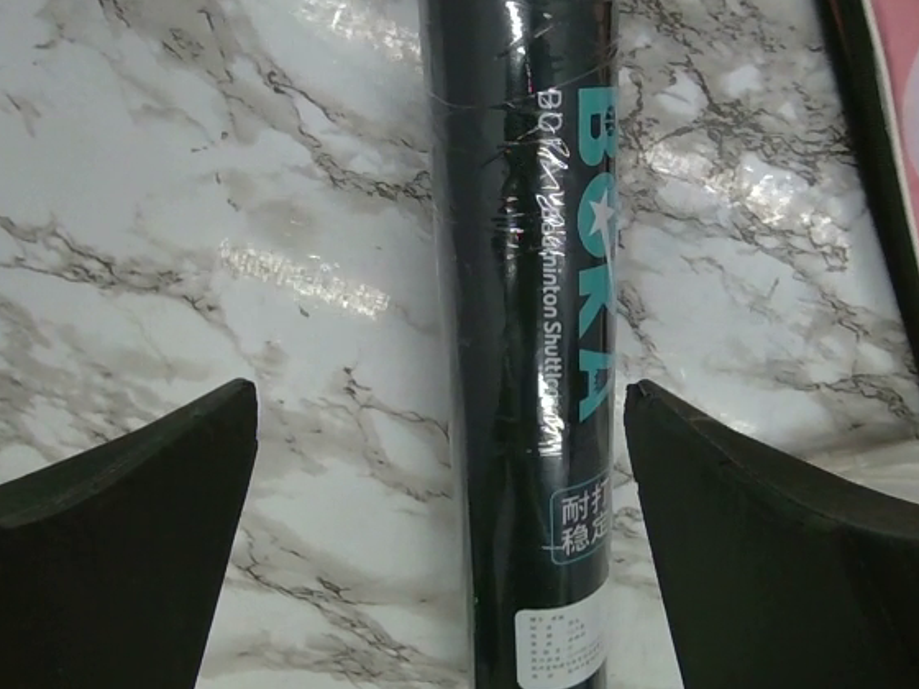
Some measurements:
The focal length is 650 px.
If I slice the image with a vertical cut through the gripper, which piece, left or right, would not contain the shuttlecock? left
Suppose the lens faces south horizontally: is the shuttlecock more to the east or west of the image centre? west
